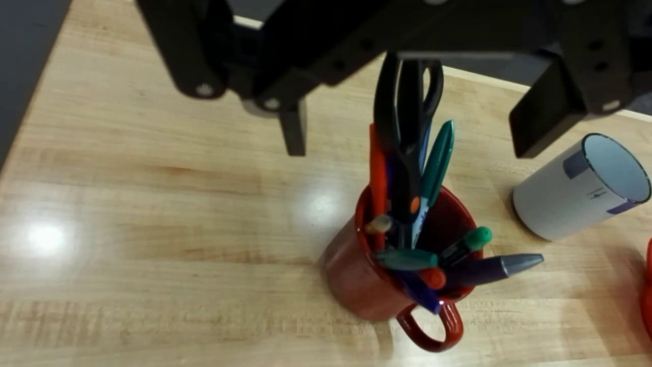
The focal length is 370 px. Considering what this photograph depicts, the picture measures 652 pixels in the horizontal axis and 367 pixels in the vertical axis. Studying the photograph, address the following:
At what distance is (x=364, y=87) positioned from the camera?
1.263 feet

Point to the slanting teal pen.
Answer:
[439,158]

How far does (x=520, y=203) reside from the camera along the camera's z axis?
0.352 metres

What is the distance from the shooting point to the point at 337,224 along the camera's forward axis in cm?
28.5

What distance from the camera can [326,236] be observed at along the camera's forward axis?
0.276 metres

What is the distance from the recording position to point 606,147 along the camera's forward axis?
319 mm

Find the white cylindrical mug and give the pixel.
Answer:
(555,195)

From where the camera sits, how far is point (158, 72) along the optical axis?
1.017 ft

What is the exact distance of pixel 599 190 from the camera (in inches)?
11.76
